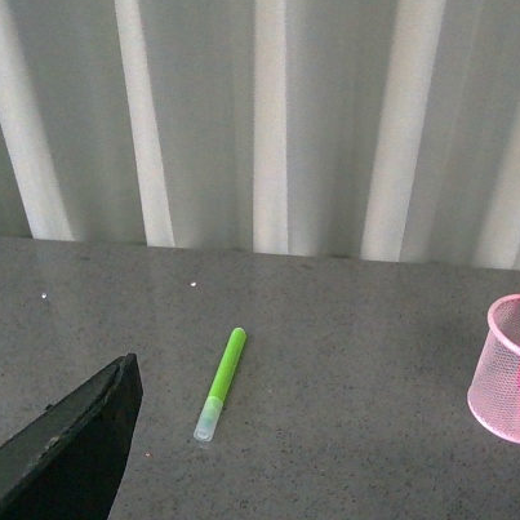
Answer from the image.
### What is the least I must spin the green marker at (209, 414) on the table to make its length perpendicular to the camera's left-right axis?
12°

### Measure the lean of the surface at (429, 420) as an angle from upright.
90°

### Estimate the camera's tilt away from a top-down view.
60°

